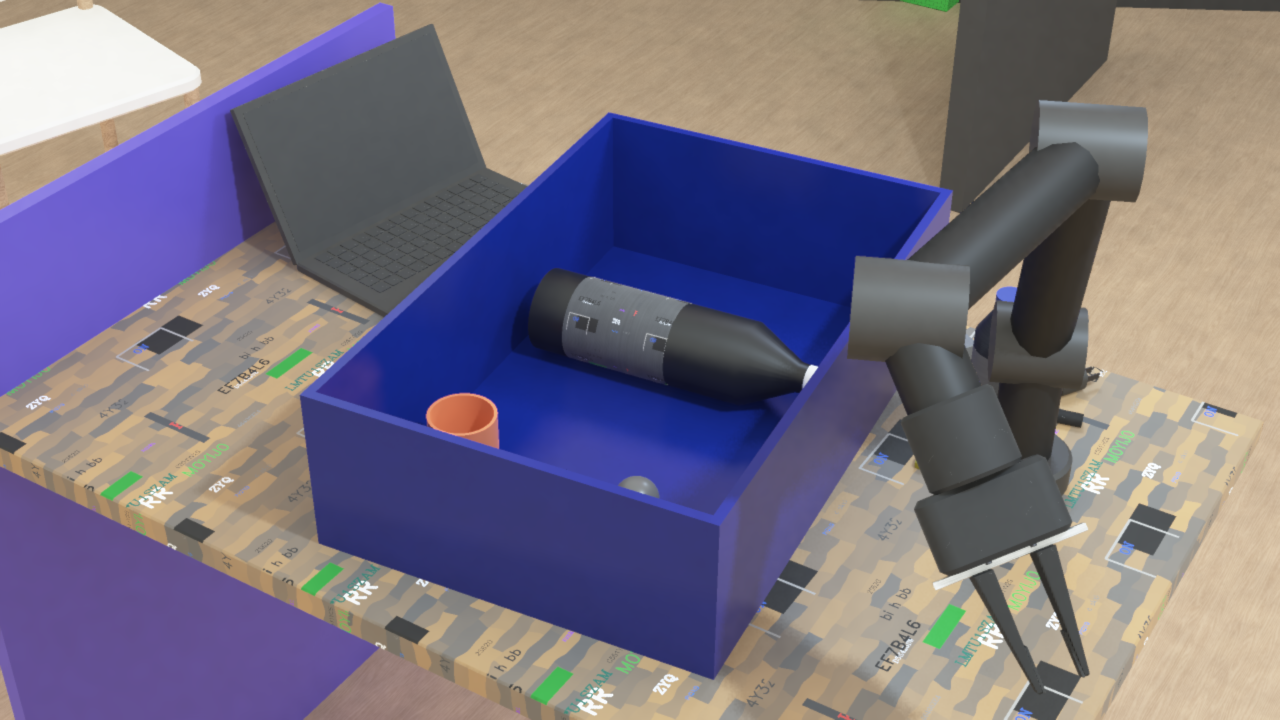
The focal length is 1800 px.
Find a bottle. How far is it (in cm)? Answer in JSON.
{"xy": [662, 339], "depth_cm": 181.5}
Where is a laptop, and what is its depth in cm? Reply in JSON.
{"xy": [373, 169], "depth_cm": 212.0}
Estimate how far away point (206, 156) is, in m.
2.009
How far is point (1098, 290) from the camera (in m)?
3.476
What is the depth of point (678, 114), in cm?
407.5
